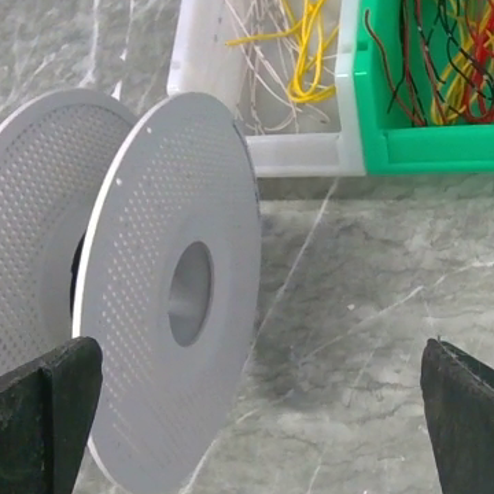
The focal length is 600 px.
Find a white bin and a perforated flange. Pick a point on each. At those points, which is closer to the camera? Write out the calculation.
White bin: at (317, 151), depth ≈ 37.3 cm
Perforated flange: at (168, 273), depth ≈ 25.6 cm
Compare the depths: 25.6 < 37.3
Closer: perforated flange
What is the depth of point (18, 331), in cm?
26.0
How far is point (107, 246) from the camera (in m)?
0.225
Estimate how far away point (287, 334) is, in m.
0.401
